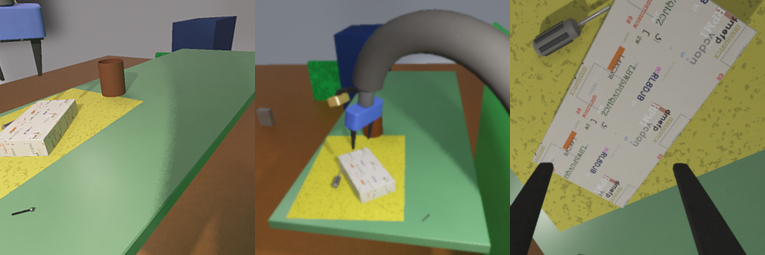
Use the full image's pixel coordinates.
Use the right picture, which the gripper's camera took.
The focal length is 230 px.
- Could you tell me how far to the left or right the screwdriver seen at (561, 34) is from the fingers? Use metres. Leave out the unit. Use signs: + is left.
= 0.045
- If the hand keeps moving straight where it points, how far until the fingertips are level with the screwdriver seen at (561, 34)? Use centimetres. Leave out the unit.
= 12.1
